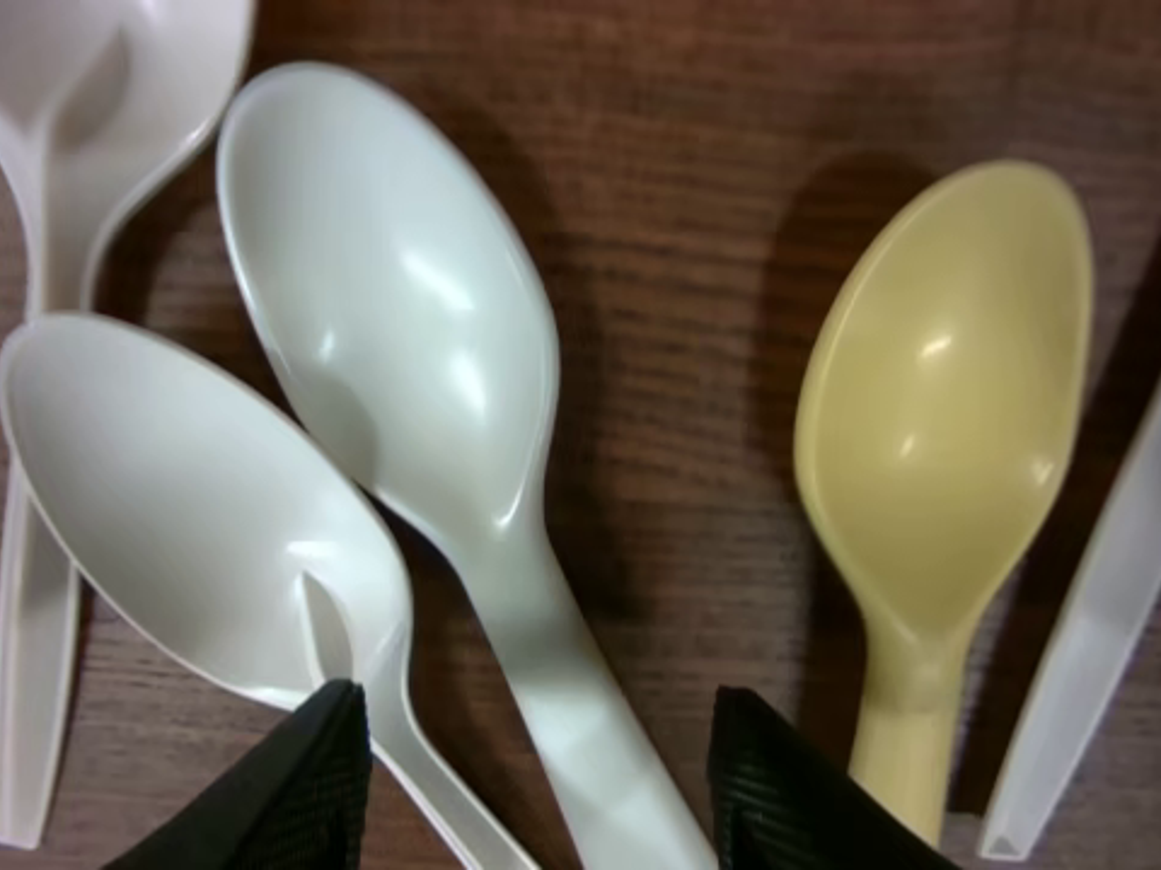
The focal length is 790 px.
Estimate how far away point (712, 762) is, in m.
0.094
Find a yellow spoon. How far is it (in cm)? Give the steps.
Location: (939, 402)
Edges: (796, 439), (1038, 523)
Size in the image = √((1038 - 796)² + (523 - 439)²) = 256 px
True size ≈ 3.1 cm
Distance = focal length · true size / size in the image = 790 · 3.1 / 256 = 9.6 cm
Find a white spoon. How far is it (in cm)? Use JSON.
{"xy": [230, 542], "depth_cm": 9.8}
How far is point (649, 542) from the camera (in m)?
0.108
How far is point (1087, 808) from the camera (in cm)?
12.0
